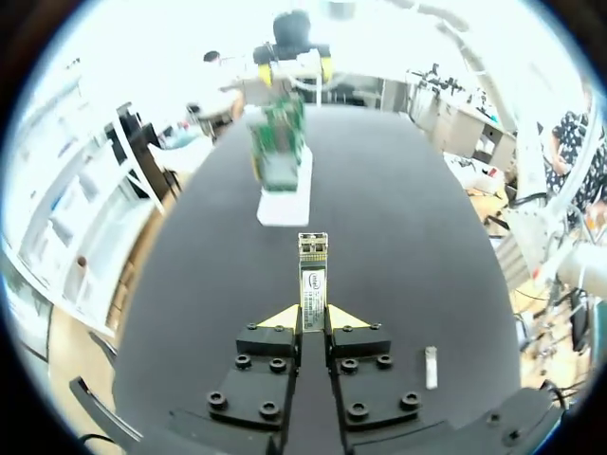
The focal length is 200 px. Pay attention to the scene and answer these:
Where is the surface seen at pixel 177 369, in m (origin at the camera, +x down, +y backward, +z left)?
(0.182, -0.171, 0.179)

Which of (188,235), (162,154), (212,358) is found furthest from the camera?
(162,154)

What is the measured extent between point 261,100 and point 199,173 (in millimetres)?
2871

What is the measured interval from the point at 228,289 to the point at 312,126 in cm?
53.0

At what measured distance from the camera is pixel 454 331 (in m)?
0.203

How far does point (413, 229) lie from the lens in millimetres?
316

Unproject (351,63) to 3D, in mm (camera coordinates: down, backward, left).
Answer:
(-2260, -1939, -518)

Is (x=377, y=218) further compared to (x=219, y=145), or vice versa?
(x=219, y=145)

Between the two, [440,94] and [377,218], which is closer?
[377,218]

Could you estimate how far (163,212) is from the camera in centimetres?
139.8

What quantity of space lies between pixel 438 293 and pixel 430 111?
8.207 feet

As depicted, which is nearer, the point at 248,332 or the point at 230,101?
the point at 248,332

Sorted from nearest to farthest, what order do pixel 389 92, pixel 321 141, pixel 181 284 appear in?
pixel 181 284 → pixel 321 141 → pixel 389 92

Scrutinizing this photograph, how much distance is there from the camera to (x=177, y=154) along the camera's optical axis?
1.092 meters

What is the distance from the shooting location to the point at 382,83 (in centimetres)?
201.5

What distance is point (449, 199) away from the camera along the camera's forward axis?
369mm

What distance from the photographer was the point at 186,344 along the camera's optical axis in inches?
7.71

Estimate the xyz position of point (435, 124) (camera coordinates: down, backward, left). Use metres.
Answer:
(-1.181, -1.655, -1.352)

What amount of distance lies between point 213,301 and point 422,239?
1.117ft

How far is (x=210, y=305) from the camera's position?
23.5 centimetres

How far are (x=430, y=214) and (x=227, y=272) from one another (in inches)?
14.64

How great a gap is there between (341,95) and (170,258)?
2.466 meters

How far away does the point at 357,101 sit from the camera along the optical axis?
7.232 ft
